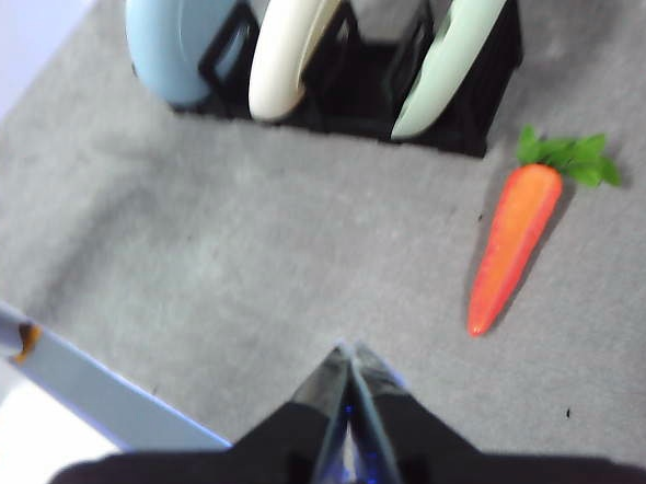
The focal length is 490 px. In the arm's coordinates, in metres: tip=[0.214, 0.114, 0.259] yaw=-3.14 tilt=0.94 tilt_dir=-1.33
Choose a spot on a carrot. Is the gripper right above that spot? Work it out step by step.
Carrot: pixel (512, 248)
Going straight down, the gripper lands at: (460, 476)
Gap right in the picture ≈ 0.058 m
Gap up in the picture ≈ 0.149 m
Picture right, in the arm's axes = (cos(yaw), sin(yaw)) = (cos(-3.14), sin(-3.14)) = (-1.000, -0.002)
Picture up, in the arm's axes = (-sin(yaw), cos(yaw)) = (0.002, -1.000)
Move = gap right × picture right + gap up × picture up = 0.058 × (-1.000, -0.002) + 0.149 × (0.002, -1.000) = (-0.058, -0.149) m
New position = tip + move = (0.214, 0.114) + (-0.058, -0.149) = (0.156, -0.035) m
Length of the move = √((-0.058)² + (-0.149)²) = 0.160 m
Lined up (within 0.02 m)? 0.160 ≥ 0.02, so no
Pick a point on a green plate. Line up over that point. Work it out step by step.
Green plate: pixel (446, 66)
Going straight down, the gripper lands at: (460, 476)
Gap right in the picture ≈ 0.031 m (measured parallel to the ground, though from here the point appears left of the landing spot)
Gap up in the picture ≈ 0.236 m
Picture right, in the arm's axes = (cos(yaw), sin(yaw)) = (cos(-3.14), sin(-3.14)) = (-1.000, -0.002)
Picture up, in the arm's axes = (-sin(yaw), cos(yaw)) = (0.002, -1.000)
Move = gap right × picture right + gap up × picture up = 0.031 × (-1.000, -0.002) + 0.236 × (0.002, -1.000) = (-0.031, -0.236) m
New position = tip + move = (0.214, 0.114) + (-0.031, -0.236) = (0.183, -0.122) m
Length of the move = √((-0.031)² + (-0.236)²) = 0.238 m
Lined up before the move (within 0.02 m)? 0.238 ≥ 0.02, so no
